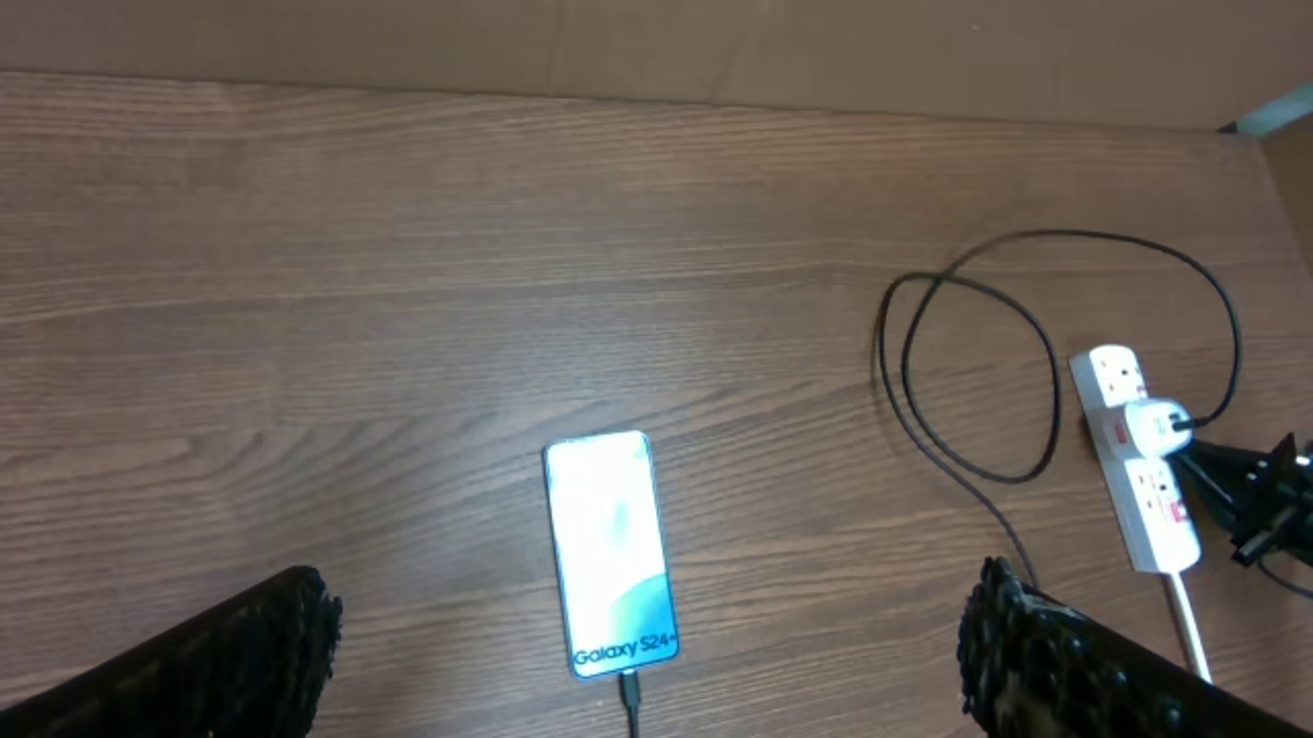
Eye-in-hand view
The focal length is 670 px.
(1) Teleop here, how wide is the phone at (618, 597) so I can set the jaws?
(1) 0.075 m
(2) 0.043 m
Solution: (1)
